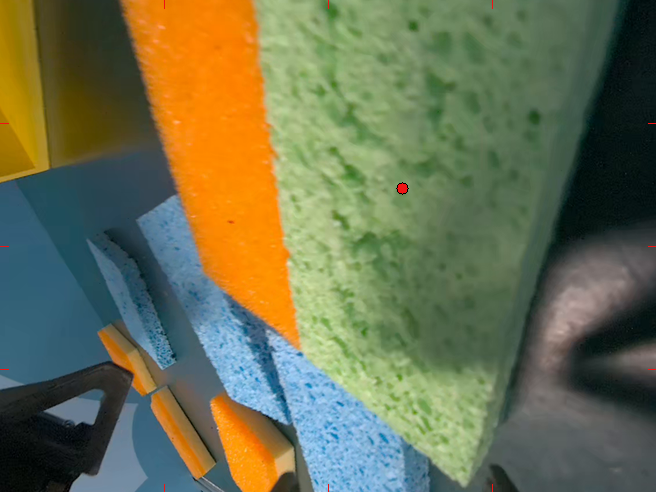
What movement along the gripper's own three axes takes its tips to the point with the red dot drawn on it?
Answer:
It needs 0.5 cm right, 6.6 cm up and 1.5 cm forward.
